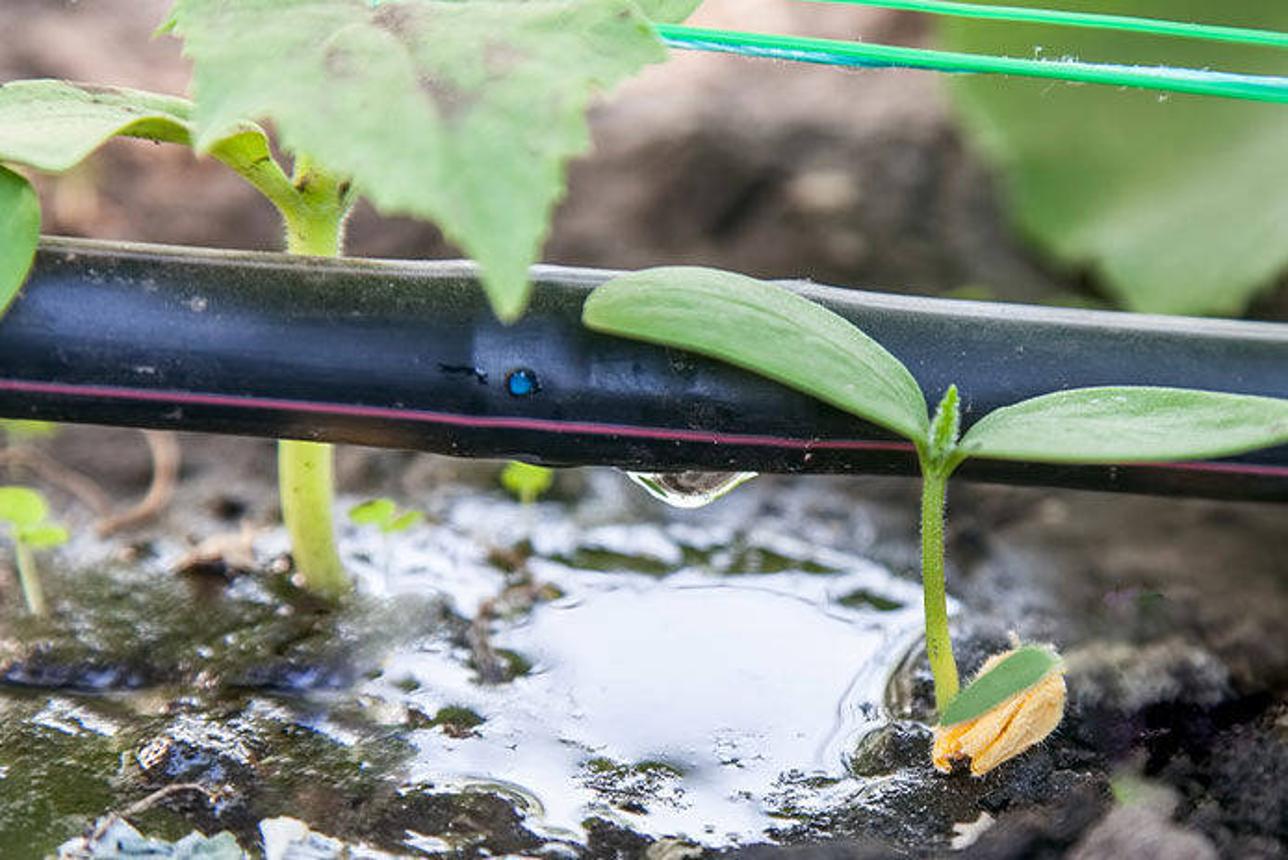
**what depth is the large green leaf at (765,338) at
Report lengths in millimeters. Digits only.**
159

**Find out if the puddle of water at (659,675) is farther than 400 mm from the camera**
No.

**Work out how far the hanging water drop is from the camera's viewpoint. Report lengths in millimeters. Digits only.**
182

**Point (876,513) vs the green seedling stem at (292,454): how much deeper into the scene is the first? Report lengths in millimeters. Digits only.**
44

